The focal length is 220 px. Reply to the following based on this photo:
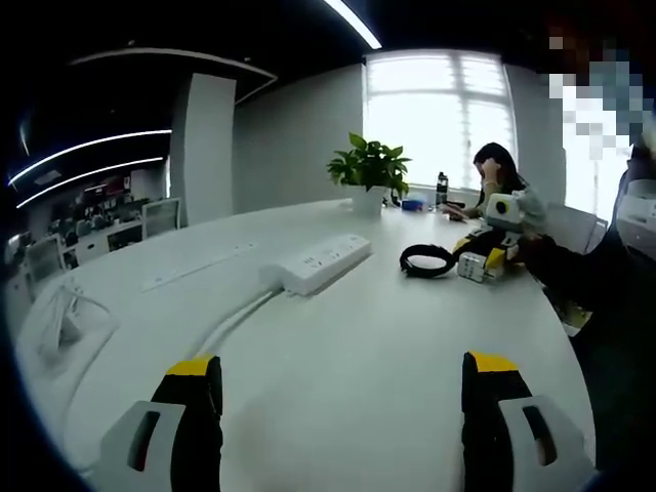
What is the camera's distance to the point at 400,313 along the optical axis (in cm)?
23.0

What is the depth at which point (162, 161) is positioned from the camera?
3.670 metres

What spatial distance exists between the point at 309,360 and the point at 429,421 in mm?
108

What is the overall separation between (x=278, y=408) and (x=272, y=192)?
3170mm

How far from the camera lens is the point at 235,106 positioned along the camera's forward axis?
2.861 meters

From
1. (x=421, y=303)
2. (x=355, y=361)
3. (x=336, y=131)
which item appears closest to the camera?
(x=355, y=361)

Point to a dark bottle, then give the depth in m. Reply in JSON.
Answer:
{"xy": [442, 189], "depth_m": 1.160}

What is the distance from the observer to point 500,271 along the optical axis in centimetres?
30.2

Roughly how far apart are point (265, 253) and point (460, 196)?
2.085 m

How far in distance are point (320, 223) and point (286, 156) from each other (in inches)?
96.83

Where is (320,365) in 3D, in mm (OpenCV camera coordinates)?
(-14, 86, 160)

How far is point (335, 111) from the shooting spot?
7.292 feet

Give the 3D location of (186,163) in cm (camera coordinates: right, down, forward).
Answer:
(-190.1, -118.7, 204.4)

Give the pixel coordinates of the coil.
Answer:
[428, 259]

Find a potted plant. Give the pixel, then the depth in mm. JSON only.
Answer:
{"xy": [369, 169], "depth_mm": 847}

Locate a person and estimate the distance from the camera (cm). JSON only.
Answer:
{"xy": [497, 185], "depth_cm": 59.3}

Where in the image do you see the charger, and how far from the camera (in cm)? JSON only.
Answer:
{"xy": [470, 267], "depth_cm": 29.6}

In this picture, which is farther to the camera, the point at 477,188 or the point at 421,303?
the point at 477,188

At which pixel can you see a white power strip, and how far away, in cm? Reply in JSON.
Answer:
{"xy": [317, 261], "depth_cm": 28.3}

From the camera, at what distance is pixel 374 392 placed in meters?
0.134

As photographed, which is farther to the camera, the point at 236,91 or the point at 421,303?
the point at 236,91

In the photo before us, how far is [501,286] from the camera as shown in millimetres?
272

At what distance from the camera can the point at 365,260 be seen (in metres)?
0.376
